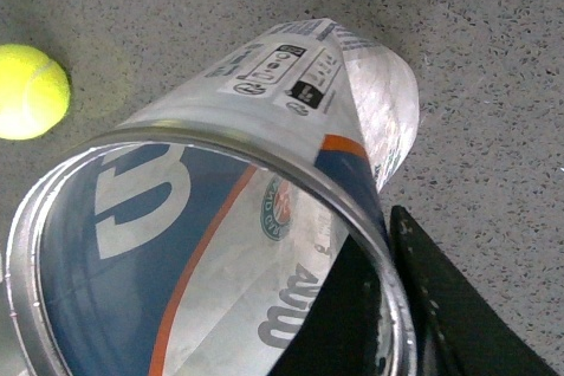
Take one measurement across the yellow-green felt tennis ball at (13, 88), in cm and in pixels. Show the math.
True size ~ 6.7 cm
Opposite edges: (13, 44), (13, 138)
Apparent size = 138 - 44 = 94 px
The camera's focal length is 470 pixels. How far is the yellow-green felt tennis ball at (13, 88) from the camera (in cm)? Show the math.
Depth = focal length * true size / apparent size = 470 * 6.7 / 94 = 33.5 cm
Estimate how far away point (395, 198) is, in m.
0.286
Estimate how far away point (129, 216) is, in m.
0.106
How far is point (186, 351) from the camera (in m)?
0.105
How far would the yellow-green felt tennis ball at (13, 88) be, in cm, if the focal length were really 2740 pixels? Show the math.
Depth = focal length * true size / apparent size = 2740 * 6.7 / 94 = 195.3 cm
